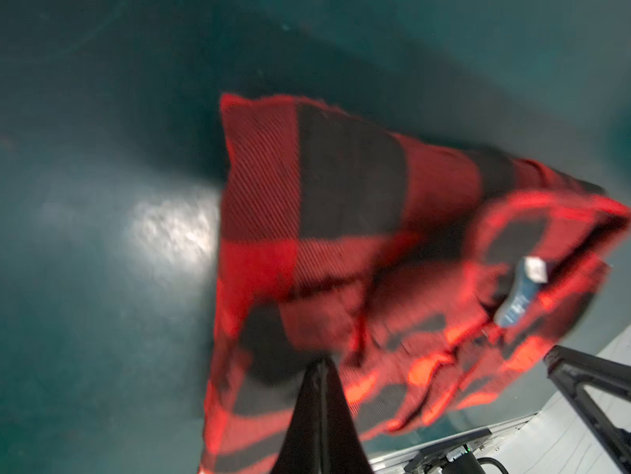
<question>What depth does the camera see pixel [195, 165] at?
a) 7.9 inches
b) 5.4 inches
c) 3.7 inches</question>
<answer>c) 3.7 inches</answer>
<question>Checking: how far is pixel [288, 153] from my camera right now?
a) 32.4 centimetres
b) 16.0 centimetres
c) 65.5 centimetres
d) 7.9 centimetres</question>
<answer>d) 7.9 centimetres</answer>
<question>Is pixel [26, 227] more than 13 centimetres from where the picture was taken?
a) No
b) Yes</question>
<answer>a) No</answer>
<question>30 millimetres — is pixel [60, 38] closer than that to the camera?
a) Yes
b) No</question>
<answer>b) No</answer>
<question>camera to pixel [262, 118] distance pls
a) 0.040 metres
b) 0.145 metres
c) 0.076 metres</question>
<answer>c) 0.076 metres</answer>
